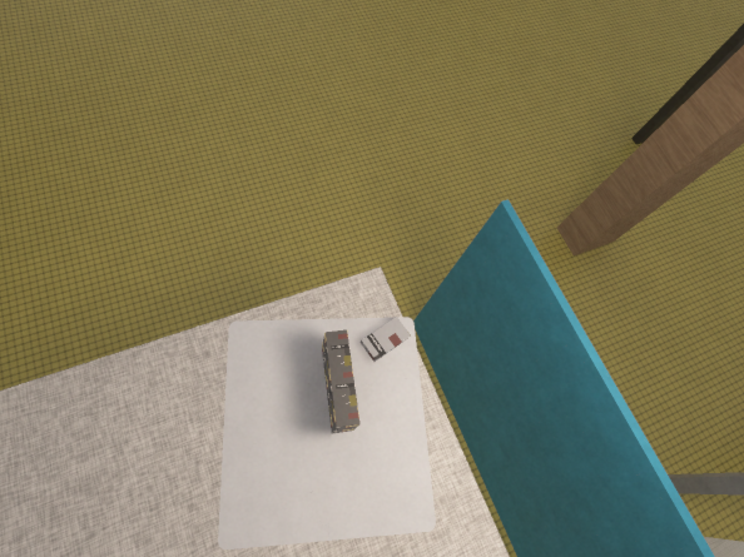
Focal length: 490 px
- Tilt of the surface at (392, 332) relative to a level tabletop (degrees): 0
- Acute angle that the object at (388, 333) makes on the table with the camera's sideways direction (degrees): 36
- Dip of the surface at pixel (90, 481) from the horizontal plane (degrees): 0
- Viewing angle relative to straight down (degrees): 24
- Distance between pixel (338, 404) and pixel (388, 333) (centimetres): 24.0
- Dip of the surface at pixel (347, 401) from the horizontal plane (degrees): 0
